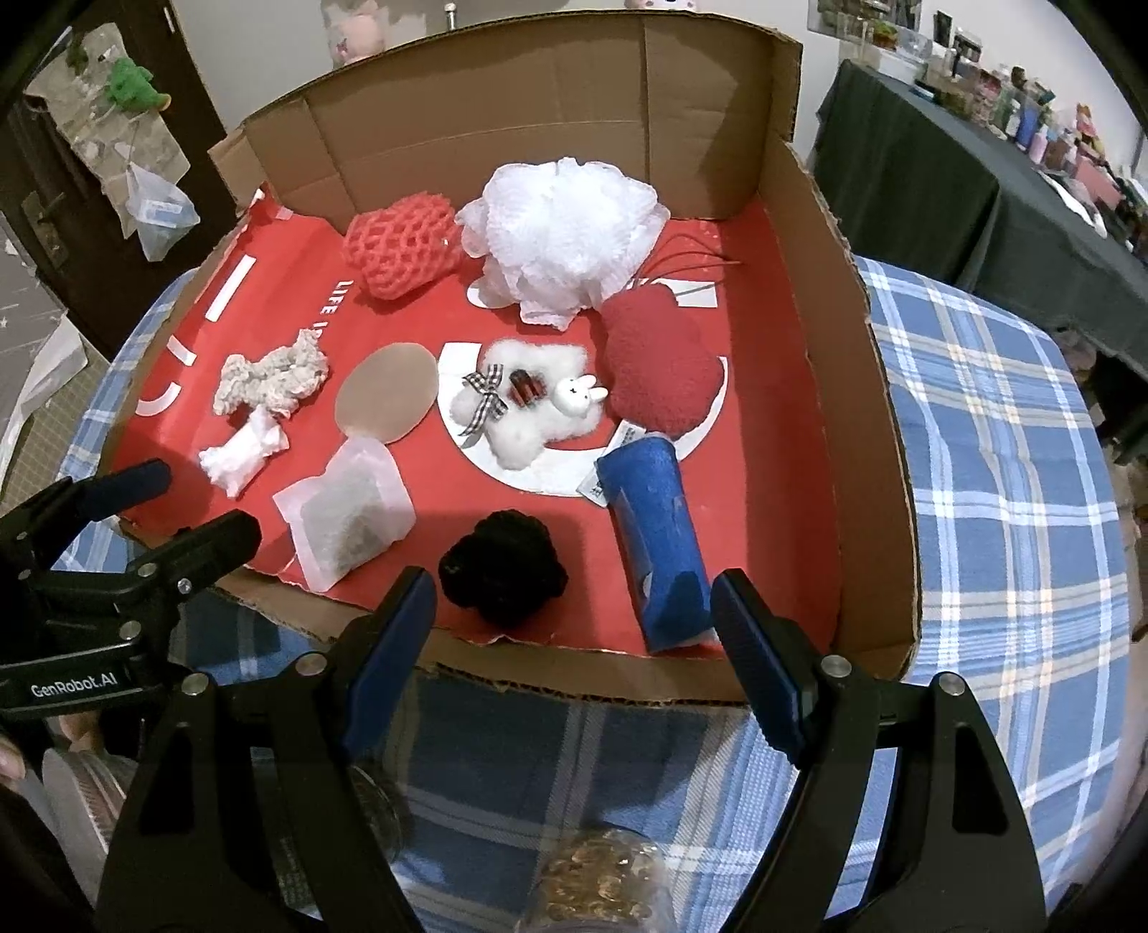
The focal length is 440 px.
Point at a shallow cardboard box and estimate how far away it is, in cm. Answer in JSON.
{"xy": [687, 102], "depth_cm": 17.6}
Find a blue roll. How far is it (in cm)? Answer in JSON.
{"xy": [639, 477], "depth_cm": 15.4}
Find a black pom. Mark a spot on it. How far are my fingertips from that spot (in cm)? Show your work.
Where the fingertips would meet: at (573, 580), depth: about 12.9 cm
Black pom: at (504, 568), depth: about 13.4 cm
Ahead = object depth - fingertip depth = 13.4 - 12.9 = 0.5 cm
Right of the fingertips: about -2.2 cm
Down from the fingertips: about -0.2 cm
Total distance = sqrt(ahead^2 + right^2 + down^2) = sqrt(0.5^2 + (-2.2)^2 + (-0.2)^2) = 2.3 cm
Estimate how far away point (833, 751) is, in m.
0.048
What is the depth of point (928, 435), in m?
0.164
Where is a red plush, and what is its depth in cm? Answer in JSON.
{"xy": [667, 380], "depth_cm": 16.1}
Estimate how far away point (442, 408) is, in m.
0.196
